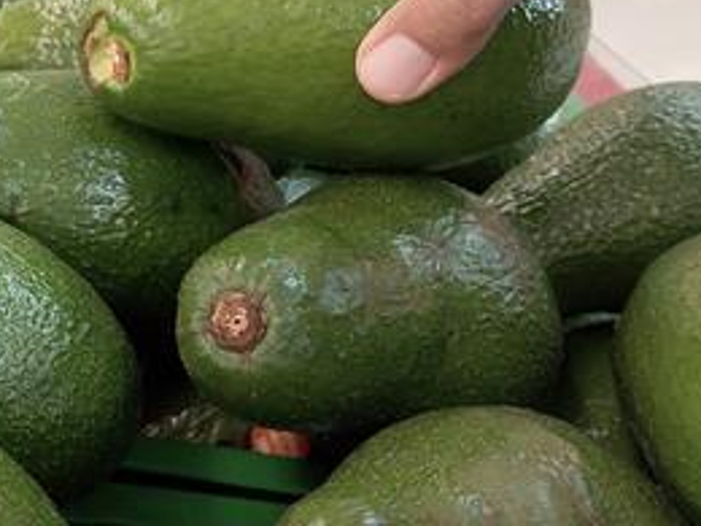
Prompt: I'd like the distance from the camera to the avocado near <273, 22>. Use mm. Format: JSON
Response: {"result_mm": 714}

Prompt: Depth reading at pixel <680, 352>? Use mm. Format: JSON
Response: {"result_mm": 653}

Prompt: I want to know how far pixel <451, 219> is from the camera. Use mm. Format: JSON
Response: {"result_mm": 712}

